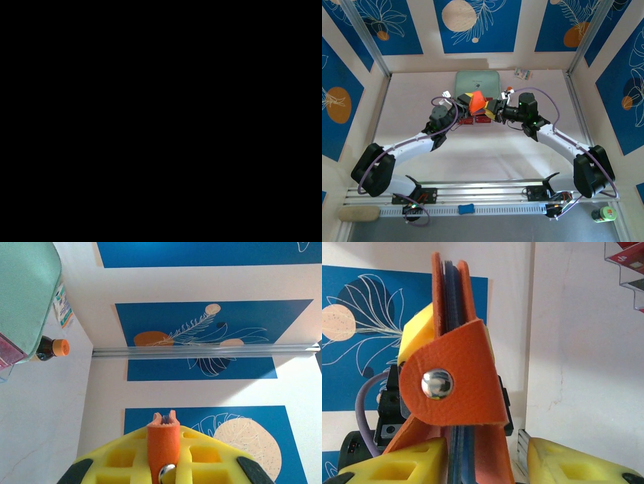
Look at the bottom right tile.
What is the Euclidean distance between the card holder at (456, 377) and point (486, 370)? Reply in plain English.
Answer:
The segment joining the card holder at (456, 377) and point (486, 370) has a length of 0.010m.
Checking: how far is the card holder at (456, 377) from my camera right now? Reply in plain English.
Answer:
The distance between the lens and the card holder at (456, 377) is 0.073m.
Which object lies further away from the lens, point (547, 337) or point (560, 477)? Reply in plain English.
Answer:
For point (547, 337) versus point (560, 477), the deeper object is point (547, 337).
Which of the two, point (581, 340) or the glossy metal snap at (437, 383), is further from the camera? Reply in plain English.
Answer:
Of point (581, 340) and the glossy metal snap at (437, 383), the more remote from the camera is point (581, 340).
